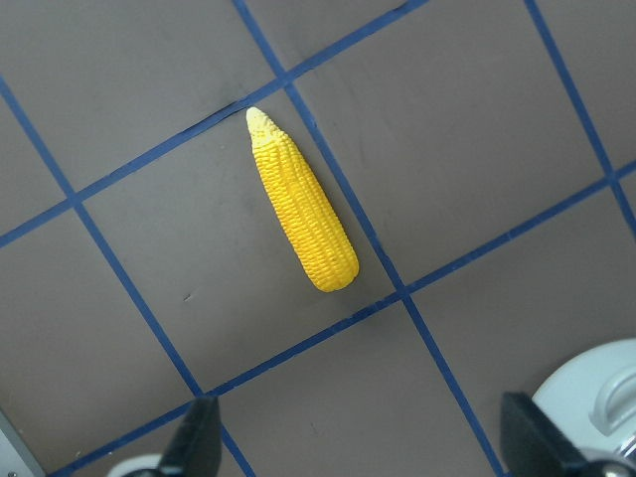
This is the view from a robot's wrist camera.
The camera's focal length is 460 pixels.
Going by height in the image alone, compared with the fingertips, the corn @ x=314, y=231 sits higher.
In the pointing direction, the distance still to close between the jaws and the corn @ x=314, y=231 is 258 millimetres.
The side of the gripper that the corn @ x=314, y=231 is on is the left.
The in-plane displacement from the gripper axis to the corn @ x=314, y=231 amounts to 18 millimetres left and 39 millimetres up.
